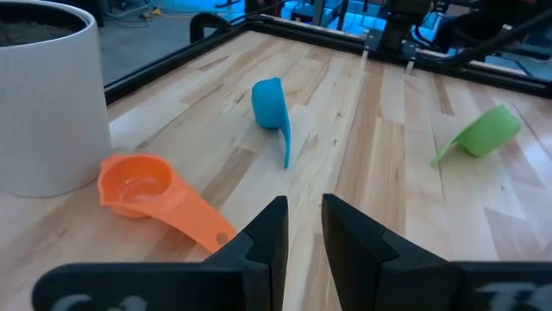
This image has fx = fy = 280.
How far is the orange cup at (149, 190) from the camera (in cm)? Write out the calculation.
Actual size ≈ 12.2 cm
Endpoints: (101, 170), (229, 223)
Size in pixels = √((229 − 101)² + (223 − 170)²) = 139 px
Distance from the camera = focal length × actual size / size in pixels = 280 × 12.2 / 139 = 24.6 cm
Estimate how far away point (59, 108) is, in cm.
22.0
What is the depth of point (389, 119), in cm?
45.0
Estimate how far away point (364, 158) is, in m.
0.360
